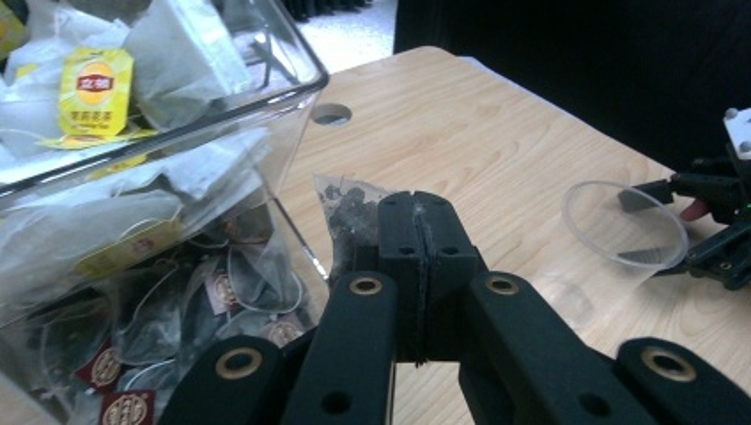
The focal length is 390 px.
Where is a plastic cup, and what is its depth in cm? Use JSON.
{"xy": [626, 224], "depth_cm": 25.4}
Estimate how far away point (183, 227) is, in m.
0.140
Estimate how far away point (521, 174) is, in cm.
40.1
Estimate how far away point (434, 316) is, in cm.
8.3
